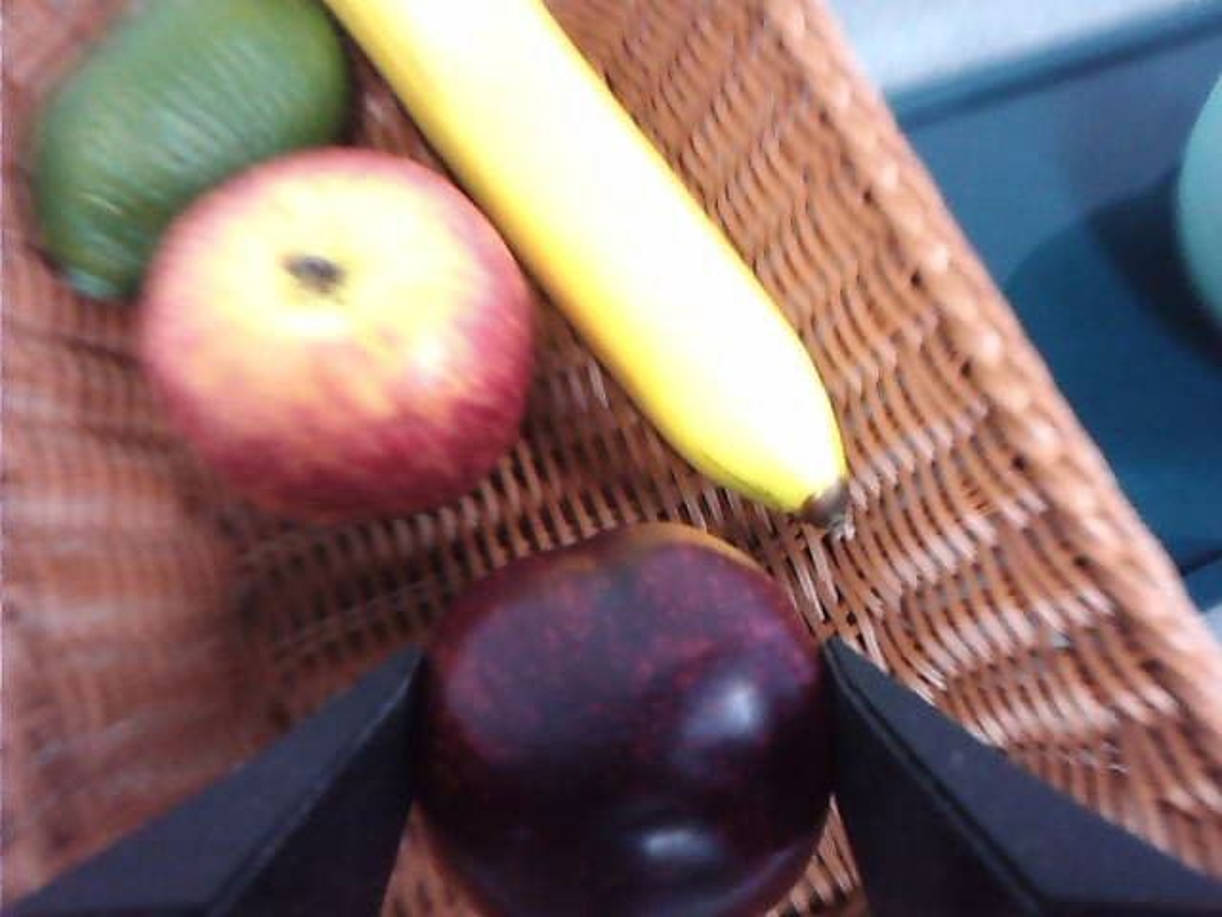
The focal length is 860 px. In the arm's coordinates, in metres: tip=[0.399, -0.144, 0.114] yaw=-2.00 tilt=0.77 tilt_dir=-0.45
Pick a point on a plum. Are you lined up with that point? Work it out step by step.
Plum: pixel (629, 717)
Spot straight below the gripper: (632, 668)
Offset right in the picture ≈ 0.000 m
Offset up in the picture ≈ -0.009 m
Picture right, in the arm's axes = (cos(yaw), sin(yaw)) = (cos(-2.00), sin(-2.00)) = (-0.416, -0.909)
Picture up, in the arm's axes = (-sin(yaw), cos(yaw)) = (0.909, -0.416)
Move = offset right × picture right + offset up × picture up = 0.000 × (-0.416, -0.909) + (-0.009) × (0.909, -0.416) = (-0.008, 0.004) m
Target = tip + move = (0.399, -0.144) + (-0.008, 0.004) = (0.391, -0.140) m
Distance to move = √((-0.008)² + 0.004²) = 0.009 m
Lined up (within 0.02 m)? 0.009 < 0.02, so yes
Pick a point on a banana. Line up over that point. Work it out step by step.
Banana: pixel (611, 268)
Spot straight below the gripper: (632, 668)
Offset right in the picture ≈ -0.003 m
Offset up in the picture ≈ 0.088 m
Picture right, in the arm's axes = (cos(yaw), sin(yaw)) = (cos(-2.00), sin(-2.00)) = (-0.416, -0.909)
Picture up, in the arm's axes = (-sin(yaw), cos(yaw)) = (0.909, -0.416)
Move = offset right × picture right + offset up × picture up = -0.003 × (-0.416, -0.909) + 0.088 × (0.909, -0.416) = (0.081, -0.034) m
Target = tip + move = (0.399, -0.144) + (0.081, -0.034) = (0.480, -0.178) m
Distance to move = √(0.081² + (-0.034)²) = 0.088 m
Lined up already (within 0.02 m)? 0.088 ≥ 0.02, so no
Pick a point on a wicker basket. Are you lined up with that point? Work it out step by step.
Wicker basket: pixel (955, 480)
Spot straight below the gripper: (632, 668)
Offset right in the picture ≈ 0.066 m
Offset up in the picture ≈ 0.042 m
Picture right, in the arm's axes = (cos(yaw), sin(yaw)) = (cos(-2.00), sin(-2.00)) = (-0.416, -0.909)
Picture up, in the arm's axes = (-sin(yaw), cos(yaw)) = (0.909, -0.416)
Move = offset right × picture right + offset up × picture up = 0.066 × (-0.416, -0.909) + 0.042 × (0.909, -0.416) = (0.011, -0.077) m
Target = tip + move = (0.399, -0.144) + (0.011, -0.077) = (0.410, -0.221) m
Distance to move = √(0.011² + (-0.077)²) = 0.078 m
Lined up (within 0.02 m)? 0.078 ≥ 0.02, so no
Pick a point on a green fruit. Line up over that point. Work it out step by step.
Green fruit: pixel (182, 106)
Spot straight below the gripper: (632, 668)
Offset right in the picture ≈ -0.088 m
Offset up in the picture ≈ 0.114 m
Picture right, in the arm's axes = (cos(yaw), sin(yaw)) = (cos(-2.00), sin(-2.00)) = (-0.416, -0.909)
Picture up, in the arm's axes = (-sin(yaw), cos(yaw)) = (0.909, -0.416)
Move = offset right × picture right + offset up × picture up = -0.088 × (-0.416, -0.909) + 0.114 × (0.909, -0.416) = (0.140, 0.033) m
Target = tip + move = (0.399, -0.144) + (0.140, 0.033) = (0.539, -0.111) m
Distance to move = √(0.140² + 0.033²) = 0.144 m
Lined up already (within 0.02 m)? 0.144 ≥ 0.02, so no
